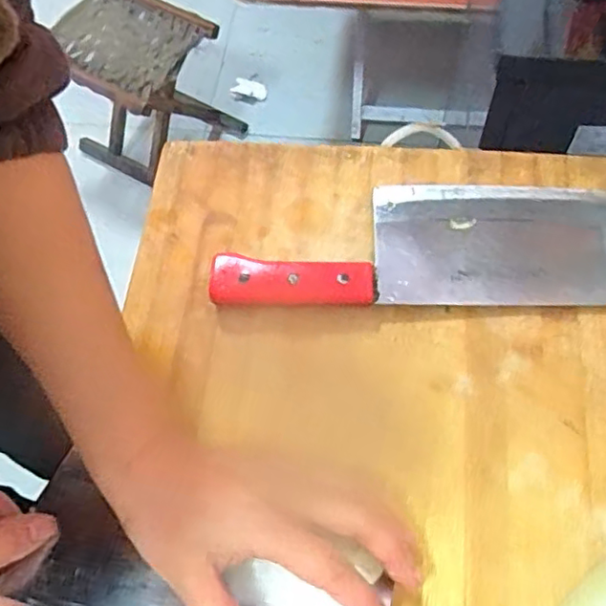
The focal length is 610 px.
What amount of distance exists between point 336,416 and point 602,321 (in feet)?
0.55

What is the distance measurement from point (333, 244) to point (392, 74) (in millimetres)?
1215

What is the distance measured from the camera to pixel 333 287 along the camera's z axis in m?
0.36

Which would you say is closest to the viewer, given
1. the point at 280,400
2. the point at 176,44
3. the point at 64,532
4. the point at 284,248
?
the point at 64,532

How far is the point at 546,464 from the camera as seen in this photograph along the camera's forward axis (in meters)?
0.33

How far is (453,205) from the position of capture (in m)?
0.39

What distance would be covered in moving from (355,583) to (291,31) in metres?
1.40

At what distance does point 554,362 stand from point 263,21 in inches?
52.72

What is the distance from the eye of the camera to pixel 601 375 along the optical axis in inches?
13.56

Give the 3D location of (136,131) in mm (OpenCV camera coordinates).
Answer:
(-380, -391, 1417)

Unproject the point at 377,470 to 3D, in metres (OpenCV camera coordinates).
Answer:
(0.041, 0.093, 0.335)

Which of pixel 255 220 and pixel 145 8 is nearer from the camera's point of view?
pixel 255 220

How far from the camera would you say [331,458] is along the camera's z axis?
339 mm

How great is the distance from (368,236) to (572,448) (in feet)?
0.57

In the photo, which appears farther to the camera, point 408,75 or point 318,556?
point 408,75

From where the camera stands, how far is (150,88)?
111.1cm

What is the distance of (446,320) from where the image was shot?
0.36 meters

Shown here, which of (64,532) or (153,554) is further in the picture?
(64,532)

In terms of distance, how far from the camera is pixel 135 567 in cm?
30.4

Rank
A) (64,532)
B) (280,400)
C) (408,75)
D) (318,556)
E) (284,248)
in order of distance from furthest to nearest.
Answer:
(408,75) → (284,248) → (280,400) → (64,532) → (318,556)

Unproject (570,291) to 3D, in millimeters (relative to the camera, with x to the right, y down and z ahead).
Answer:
(162, -7, 364)

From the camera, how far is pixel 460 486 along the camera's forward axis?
32.8 cm

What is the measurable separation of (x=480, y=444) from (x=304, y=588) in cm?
12.3
